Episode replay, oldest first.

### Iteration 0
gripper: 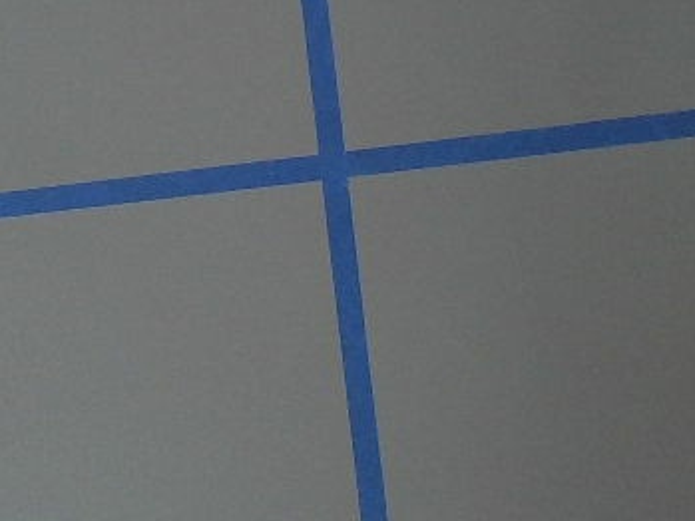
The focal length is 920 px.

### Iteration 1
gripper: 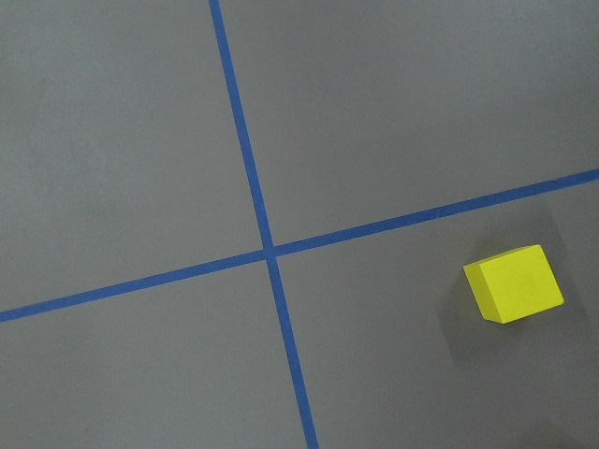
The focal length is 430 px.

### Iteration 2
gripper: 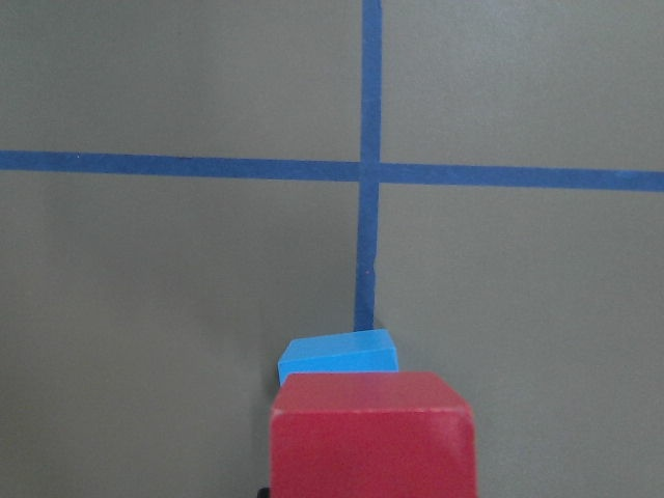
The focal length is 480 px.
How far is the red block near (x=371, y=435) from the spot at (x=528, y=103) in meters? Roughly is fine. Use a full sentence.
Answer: From the red block near (x=371, y=435) to the spot at (x=528, y=103) it is 0.19 m.
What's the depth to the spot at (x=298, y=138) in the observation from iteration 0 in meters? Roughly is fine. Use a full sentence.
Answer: The spot at (x=298, y=138) in the observation from iteration 0 lies at roughly 0.35 m from the camera.
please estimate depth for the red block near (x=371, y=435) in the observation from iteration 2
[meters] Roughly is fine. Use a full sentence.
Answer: Along the camera's viewing axis, the red block near (x=371, y=435) in the observation from iteration 2 is 0.12 m out.
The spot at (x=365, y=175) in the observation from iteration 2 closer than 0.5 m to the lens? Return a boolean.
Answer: True
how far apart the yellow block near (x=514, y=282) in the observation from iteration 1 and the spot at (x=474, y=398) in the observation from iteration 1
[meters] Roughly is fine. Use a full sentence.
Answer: A string stretched from the yellow block near (x=514, y=282) in the observation from iteration 1 to the spot at (x=474, y=398) in the observation from iteration 1 would measure 0.12 m.
